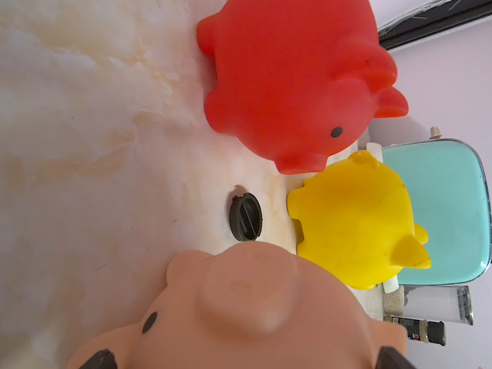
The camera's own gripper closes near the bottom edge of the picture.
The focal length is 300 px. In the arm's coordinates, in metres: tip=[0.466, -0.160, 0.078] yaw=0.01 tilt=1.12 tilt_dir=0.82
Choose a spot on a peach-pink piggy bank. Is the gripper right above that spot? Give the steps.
Peach-pink piggy bank: pixel (248, 355)
Spot straight below the gripper: (241, 366)
Gap right in the picture ~ -0.012 m, ignoring height (the point only appears right of the landing spot because of the viewpoint)
Gap up in the picture ~ 0.007 m
Picture right, in the arm's axes = (cos(yaw), sin(yaw)) = (cos(0.01), sin(0.01)) = (1.000, 0.010)
Picture up, in the arm's axes = (-sin(yaw), cos(yaw)) = (-0.010, 1.000)
Move = gap right * picture right + gap up * picture up = -0.012 * (1.000, 0.010) + 0.007 * (-0.010, 1.000) = (-0.012, 0.007) m
New position = tip + move = (0.466, -0.160) + (-0.012, 0.007) = (0.454, -0.153) m
Distance to move = sqrt((-0.012)**2 + 0.007**2) = 0.014 m
Lined up (within 0.02 m)? 0.014 < 0.02, so yes
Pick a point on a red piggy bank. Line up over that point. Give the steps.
Red piggy bank: pixel (307, 71)
Spot straight below the gripper: (241, 366)
Gap right in the picture ~ 0.044 m
Gap up in the picture ~ 0.123 m
Picture right, in the arm's axes = (cos(yaw), sin(yaw)) = (cos(0.01), sin(0.01)) = (1.000, 0.010)
Picture up, in the arm's axes = (-sin(yaw), cos(yaw)) = (-0.010, 1.000)
Move = gap right * picture right + gap up * picture up = 0.044 * (1.000, 0.010) + 0.123 * (-0.010, 1.000) = (0.043, 0.123) m
New position = tip + move = (0.466, -0.160) + (0.043, 0.123) = (0.509, -0.037) m
Distance to move = sqrt(0.043**2 + 0.123**2) = 0.130 m
Lined up already (within 0.02 m)? 0.130 >= 0.02, so no
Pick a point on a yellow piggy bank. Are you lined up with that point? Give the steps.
Yellow piggy bank: pixel (351, 205)
Spot straight below the gripper: (241, 366)
Gap right in the picture ~ 0.172 m
Gap up in the picture ~ 0.081 m
Picture right, in the arm's axes = (cos(yaw), sin(yaw)) = (cos(0.01), sin(0.01)) = (1.000, 0.010)
Picture up, in the arm's axes = (-sin(yaw), cos(yaw)) = (-0.010, 1.000)
Move = gap right * picture right + gap up * picture up = 0.172 * (1.000, 0.010) + 0.081 * (-0.010, 1.000) = (0.171, 0.083) m
New position = tip + move = (0.466, -0.160) + (0.171, 0.083) = (0.637, -0.077) m
Distance to move = sqrt(0.171**2 + 0.083**2) = 0.190 m
Lined up (within 0.02 m)? 0.190 >= 0.02, so no
